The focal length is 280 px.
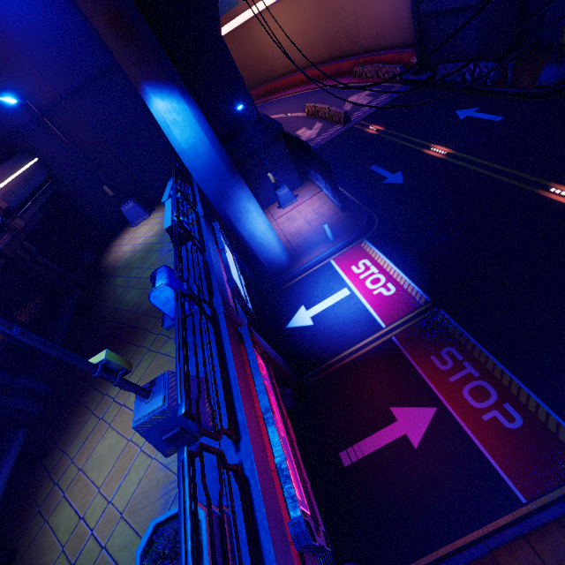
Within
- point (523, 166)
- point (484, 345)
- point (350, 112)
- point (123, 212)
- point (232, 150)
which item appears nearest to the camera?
point (484, 345)

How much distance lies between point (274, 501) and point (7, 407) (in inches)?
292

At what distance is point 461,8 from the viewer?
1584 cm

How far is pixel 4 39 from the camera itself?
33.2 feet

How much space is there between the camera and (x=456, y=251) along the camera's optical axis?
33.9 ft

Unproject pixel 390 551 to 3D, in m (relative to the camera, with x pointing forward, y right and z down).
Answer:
(6.29, 2.41, 5.99)

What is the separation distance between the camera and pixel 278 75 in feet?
116

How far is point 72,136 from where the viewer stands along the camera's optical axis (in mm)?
12312

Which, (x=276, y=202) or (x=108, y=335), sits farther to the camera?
(x=276, y=202)

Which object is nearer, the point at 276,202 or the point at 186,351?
the point at 186,351

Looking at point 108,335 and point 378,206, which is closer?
point 108,335

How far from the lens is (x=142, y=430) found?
4.60 m

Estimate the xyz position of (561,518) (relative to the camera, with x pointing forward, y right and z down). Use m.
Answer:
(5.42, 5.35, 4.53)

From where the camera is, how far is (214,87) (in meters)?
14.1

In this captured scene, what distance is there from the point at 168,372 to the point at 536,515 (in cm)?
767

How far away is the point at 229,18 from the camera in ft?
108

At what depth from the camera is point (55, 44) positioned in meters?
11.1

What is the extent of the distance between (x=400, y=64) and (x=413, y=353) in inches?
982

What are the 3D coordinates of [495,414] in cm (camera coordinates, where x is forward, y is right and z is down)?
(696, 525, 325)

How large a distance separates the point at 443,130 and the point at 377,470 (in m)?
16.7

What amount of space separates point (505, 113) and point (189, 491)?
1942 centimetres

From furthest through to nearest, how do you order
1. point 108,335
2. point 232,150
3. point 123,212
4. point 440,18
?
1. point 440,18
2. point 232,150
3. point 123,212
4. point 108,335

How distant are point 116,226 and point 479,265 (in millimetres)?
16662
